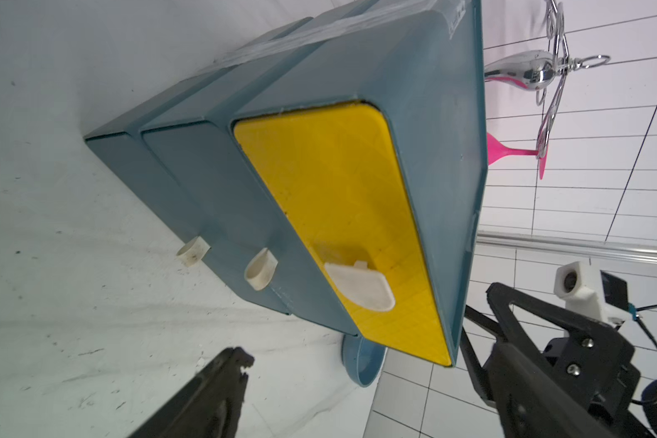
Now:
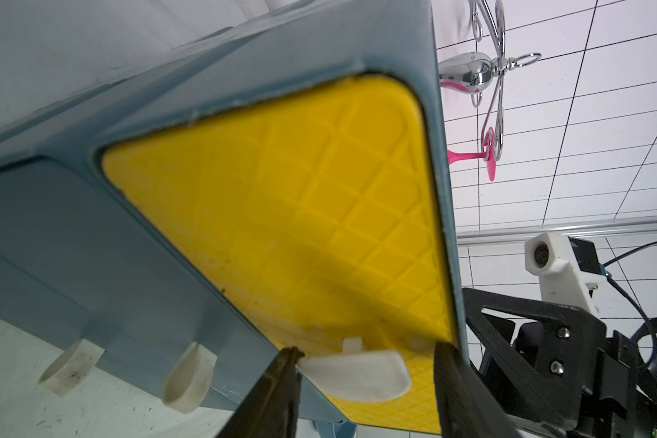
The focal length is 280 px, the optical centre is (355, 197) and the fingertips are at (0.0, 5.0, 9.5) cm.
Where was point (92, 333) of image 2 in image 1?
[205, 233]
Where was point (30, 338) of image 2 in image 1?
[169, 231]
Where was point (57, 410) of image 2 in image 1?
[183, 273]
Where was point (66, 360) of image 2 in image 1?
[190, 246]
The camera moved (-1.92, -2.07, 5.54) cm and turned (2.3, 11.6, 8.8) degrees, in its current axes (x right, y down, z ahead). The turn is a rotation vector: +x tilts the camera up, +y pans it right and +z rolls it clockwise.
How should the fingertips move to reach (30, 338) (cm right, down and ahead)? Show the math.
Match in image 1: (169, 231)
Lens distortion: small, but non-square pixels can throw off triangulation
Depth by eye ≈ 15.2 cm
Right of the camera ≈ -17.8 cm
Down from the camera ≈ 7.1 cm
From the fingertips = (right, down, depth) - fingertips = (-17.8, 7.1, 15.2) - (0.0, 5.0, 9.5) = (-17.8, 2.1, 5.7) cm
Is that point where the fingertips would close? no
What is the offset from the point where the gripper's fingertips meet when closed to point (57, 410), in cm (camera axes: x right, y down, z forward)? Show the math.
Match in image 1: (183, 273)
Lens distortion: small, but non-square pixels can throw off triangulation
Depth by eye ≈ 15.9 cm
Right of the camera ≈ -17.1 cm
Down from the camera ≈ 11.3 cm
From the fingertips = (right, down, depth) - fingertips = (-17.1, 11.3, 15.9) - (0.0, 5.0, 9.5) = (-17.1, 6.3, 6.4) cm
Is that point where the fingertips would close? no
